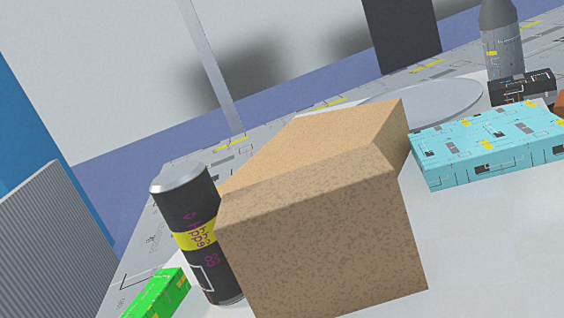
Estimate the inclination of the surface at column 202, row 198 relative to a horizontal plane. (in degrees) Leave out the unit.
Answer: 90
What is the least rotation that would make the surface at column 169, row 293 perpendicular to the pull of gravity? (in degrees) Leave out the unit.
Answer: 90
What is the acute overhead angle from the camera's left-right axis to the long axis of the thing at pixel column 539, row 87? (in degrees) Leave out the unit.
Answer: 23
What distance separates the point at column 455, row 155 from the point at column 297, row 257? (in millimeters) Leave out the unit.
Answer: 229
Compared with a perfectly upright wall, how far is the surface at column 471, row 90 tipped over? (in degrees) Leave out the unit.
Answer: 69
